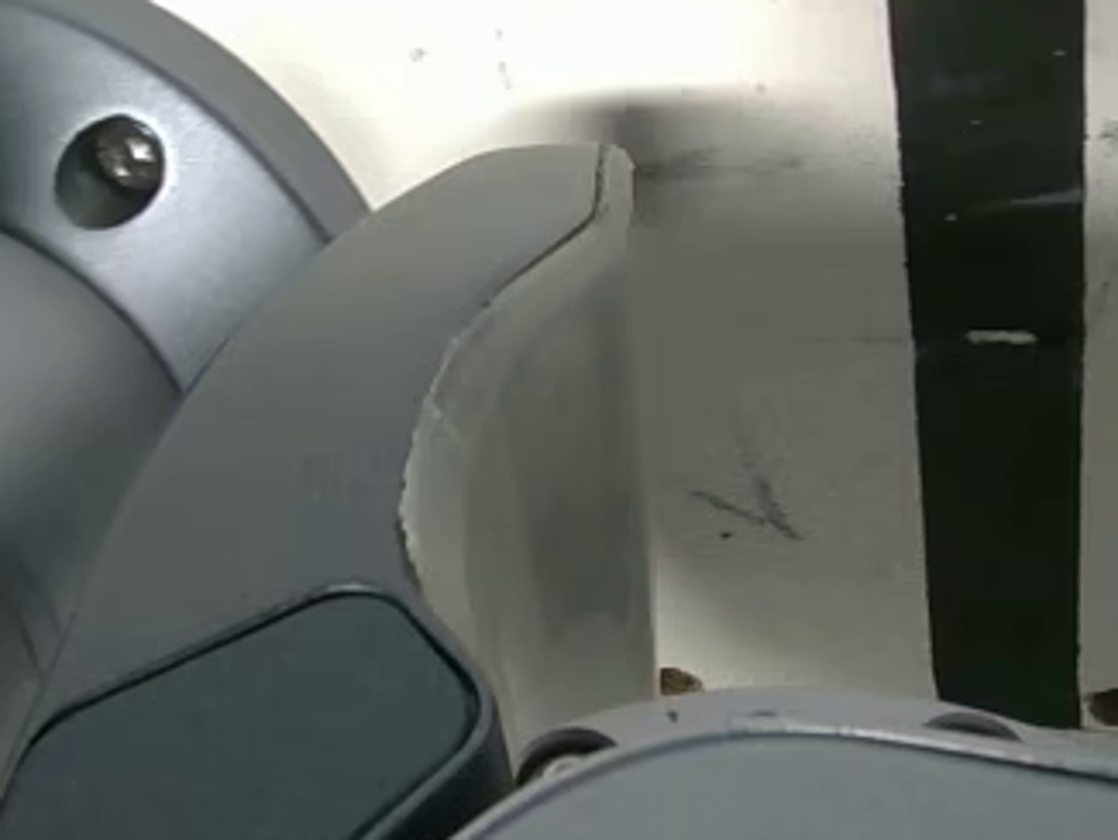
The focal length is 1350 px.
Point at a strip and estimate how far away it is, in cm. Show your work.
Location: (989, 146)
Edges: (899, 149), (1085, 149)
Span in the image = 1085 − 899 = 186 px
Physical span ≈ 2.0 cm
Distance = focal length × physical span / span in the image = 1350 × 2.0 / 186 = 14.5 cm
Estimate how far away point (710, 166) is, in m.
0.16
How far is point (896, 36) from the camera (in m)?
0.14
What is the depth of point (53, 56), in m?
0.15
